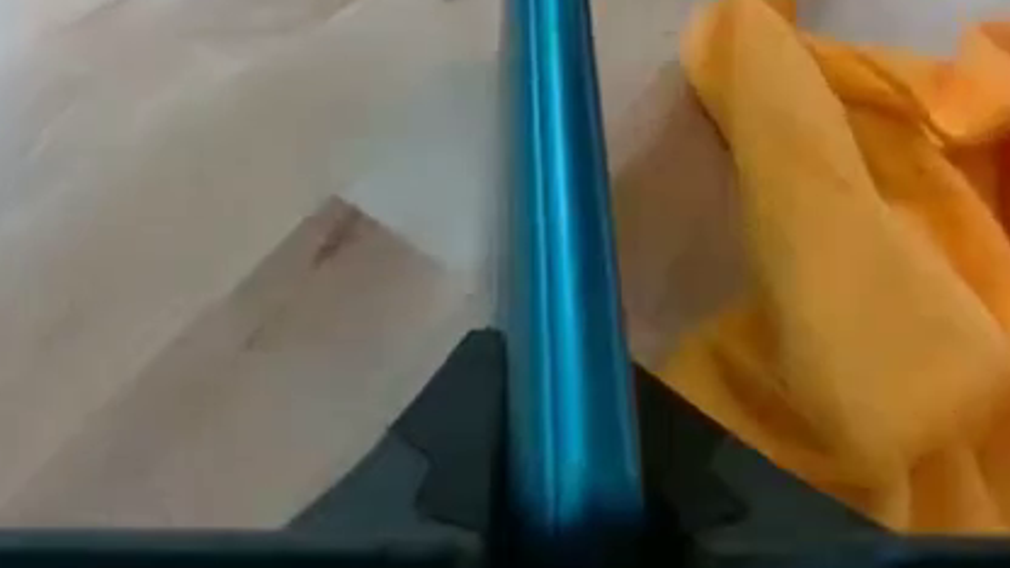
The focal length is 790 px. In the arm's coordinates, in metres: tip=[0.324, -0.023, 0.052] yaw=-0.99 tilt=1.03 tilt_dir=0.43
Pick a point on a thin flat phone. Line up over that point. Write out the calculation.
Thin flat phone: pixel (549, 154)
Spot straight below the gripper: (417, 528)
Offset right in the picture ≈ -0.009 m (as if seen from straight overhead; perspective puts the point's pixel right of the landing spot)
Offset up in the picture ≈ 0.006 m
Picture right, in the arm's axes = (cos(yaw), sin(yaw)) = (cos(-0.99), sin(-0.99)) = (0.549, -0.836)
Picture up, in the arm's axes = (-sin(yaw), cos(yaw)) = (0.836, 0.549)
Move = offset right * picture right + offset up * picture up = -0.009 * (0.549, -0.836) + 0.006 * (0.836, 0.549) = (0.000, 0.011) m
Goal = tip + move = (0.324, -0.023) + (0.000, 0.011) = (0.324, -0.012) m
Distance to move = sqrt(0.000^2 + 0.011^2) = 0.011 m
Lined up to begin with (within 0.02 m)? 0.011 < 0.02, so yes
